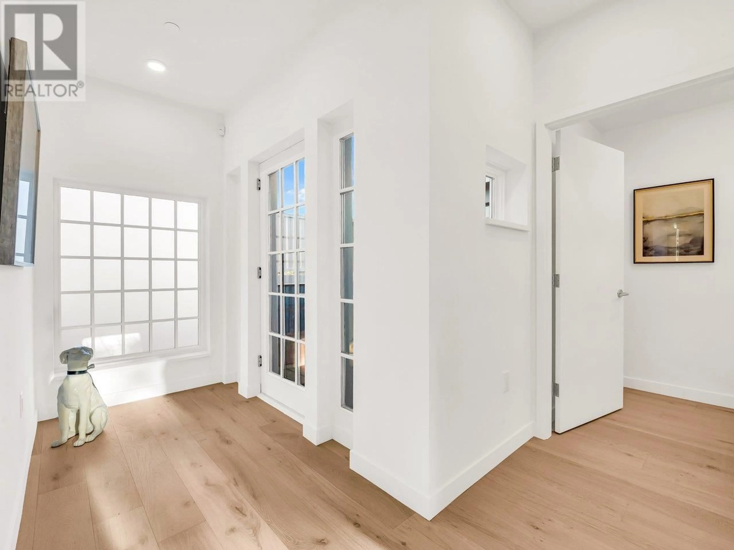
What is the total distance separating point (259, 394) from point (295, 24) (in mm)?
2822

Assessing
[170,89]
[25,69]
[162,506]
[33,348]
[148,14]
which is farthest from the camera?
[170,89]

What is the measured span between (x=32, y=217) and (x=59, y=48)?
1346 mm

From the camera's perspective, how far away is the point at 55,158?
8.53 feet

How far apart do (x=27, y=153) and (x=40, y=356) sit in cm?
180

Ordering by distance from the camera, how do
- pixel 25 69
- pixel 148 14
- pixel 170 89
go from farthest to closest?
1. pixel 170 89
2. pixel 148 14
3. pixel 25 69

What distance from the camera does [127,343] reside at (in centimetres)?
298

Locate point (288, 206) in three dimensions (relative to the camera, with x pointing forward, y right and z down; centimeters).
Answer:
(275, -62, -54)

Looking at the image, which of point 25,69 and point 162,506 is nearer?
point 25,69

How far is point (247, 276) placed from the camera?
3027mm

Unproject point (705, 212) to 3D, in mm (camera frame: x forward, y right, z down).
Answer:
(3018, 2935, -547)

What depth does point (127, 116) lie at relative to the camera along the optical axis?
2.90 m

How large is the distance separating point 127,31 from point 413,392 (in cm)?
282

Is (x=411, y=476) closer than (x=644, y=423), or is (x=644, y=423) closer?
(x=411, y=476)

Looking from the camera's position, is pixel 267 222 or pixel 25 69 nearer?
pixel 25 69

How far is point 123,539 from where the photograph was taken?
1441mm

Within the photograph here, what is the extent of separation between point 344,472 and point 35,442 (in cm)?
205

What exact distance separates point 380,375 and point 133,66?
2.88m

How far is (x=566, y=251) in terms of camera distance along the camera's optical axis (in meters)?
2.35

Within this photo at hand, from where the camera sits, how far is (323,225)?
2248 mm

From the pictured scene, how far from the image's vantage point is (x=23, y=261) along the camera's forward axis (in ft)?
5.22

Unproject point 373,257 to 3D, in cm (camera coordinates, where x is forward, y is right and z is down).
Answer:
(183, 4, -9)

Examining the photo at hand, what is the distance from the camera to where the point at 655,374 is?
3.24 metres
